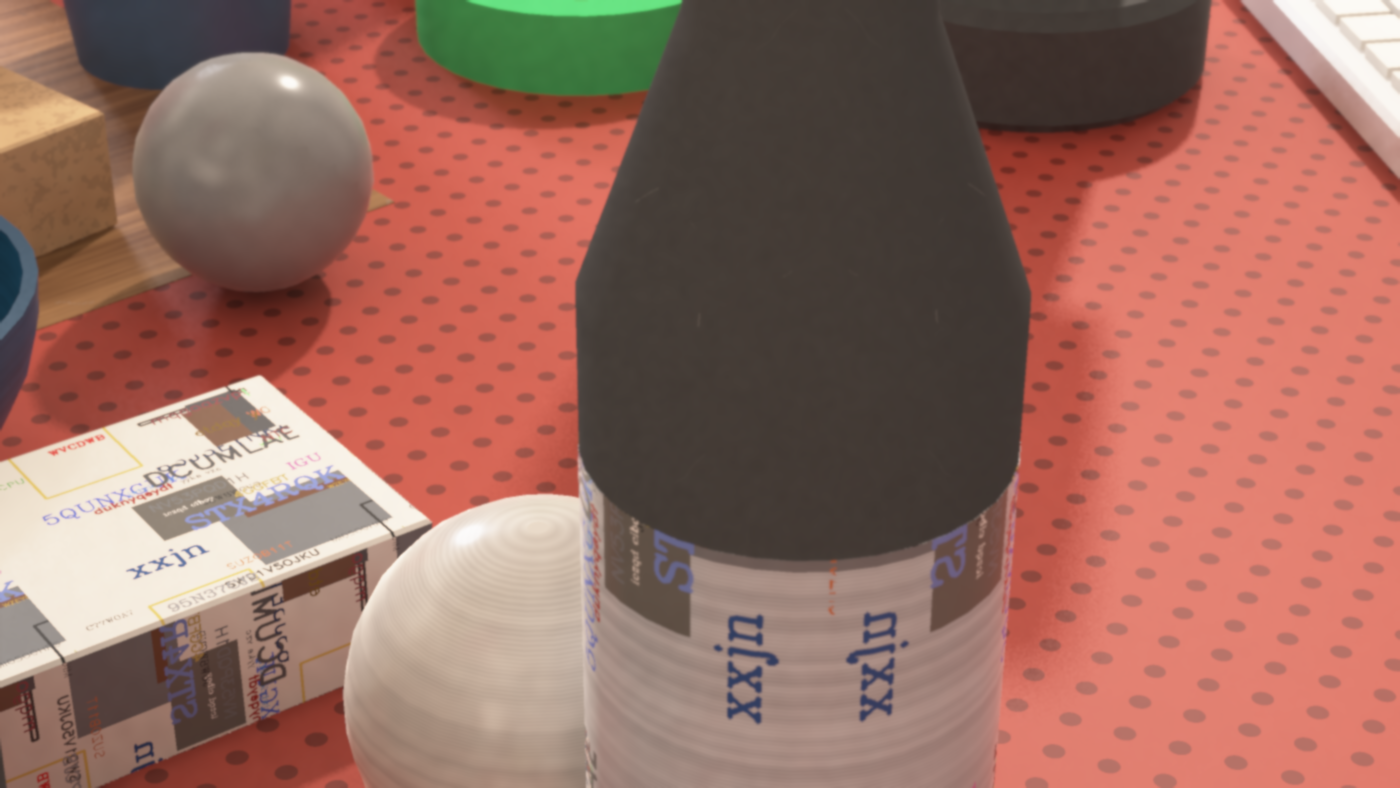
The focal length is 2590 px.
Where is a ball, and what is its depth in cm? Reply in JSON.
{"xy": [252, 172], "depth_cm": 59.1}
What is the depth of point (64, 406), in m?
0.582
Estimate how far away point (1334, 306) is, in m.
0.624
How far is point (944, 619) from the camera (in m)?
0.340
